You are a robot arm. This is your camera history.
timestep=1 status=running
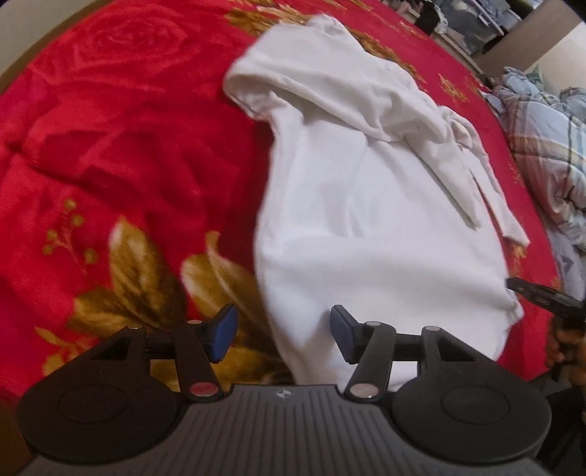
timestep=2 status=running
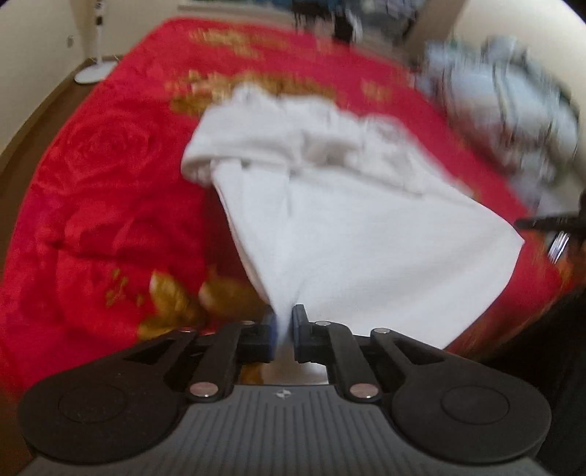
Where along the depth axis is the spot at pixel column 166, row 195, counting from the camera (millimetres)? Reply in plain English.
The spot at pixel column 166, row 195 has a depth from the camera of 330 millimetres.

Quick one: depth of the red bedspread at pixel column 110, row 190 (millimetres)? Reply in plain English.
The photo places the red bedspread at pixel column 110, row 190 at a depth of 308 millimetres.

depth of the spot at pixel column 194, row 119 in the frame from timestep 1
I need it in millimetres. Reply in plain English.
Along the camera's viewing axis, the spot at pixel column 194, row 119 in the frame from timestep 1 is 207 millimetres out.

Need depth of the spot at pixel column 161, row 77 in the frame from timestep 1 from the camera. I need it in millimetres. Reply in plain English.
The range from the camera to the spot at pixel column 161, row 77 in the frame from timestep 1 is 209 millimetres.

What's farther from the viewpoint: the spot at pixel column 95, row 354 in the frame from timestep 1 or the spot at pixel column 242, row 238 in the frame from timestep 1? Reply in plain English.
In terms of distance to the camera, between the spot at pixel column 95, row 354 in the frame from timestep 1 and the spot at pixel column 242, row 238 in the frame from timestep 1 the larger belongs to the spot at pixel column 242, row 238 in the frame from timestep 1.

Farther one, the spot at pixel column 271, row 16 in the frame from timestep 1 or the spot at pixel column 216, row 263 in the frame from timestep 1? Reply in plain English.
Of the spot at pixel column 271, row 16 in the frame from timestep 1 and the spot at pixel column 216, row 263 in the frame from timestep 1, the one farther from the camera is the spot at pixel column 271, row 16 in the frame from timestep 1.

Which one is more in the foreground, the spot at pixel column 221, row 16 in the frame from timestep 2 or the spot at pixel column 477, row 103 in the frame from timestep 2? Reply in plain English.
Comparing the spot at pixel column 221, row 16 in the frame from timestep 2 and the spot at pixel column 477, row 103 in the frame from timestep 2, the smaller distance from the camera belongs to the spot at pixel column 477, row 103 in the frame from timestep 2.

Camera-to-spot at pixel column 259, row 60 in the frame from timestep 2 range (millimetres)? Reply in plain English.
The range from the camera to the spot at pixel column 259, row 60 in the frame from timestep 2 is 765 millimetres.

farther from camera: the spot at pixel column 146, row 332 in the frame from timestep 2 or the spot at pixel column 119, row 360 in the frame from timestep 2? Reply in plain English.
Of the spot at pixel column 146, row 332 in the frame from timestep 2 and the spot at pixel column 119, row 360 in the frame from timestep 2, the one sitting further away is the spot at pixel column 146, row 332 in the frame from timestep 2.

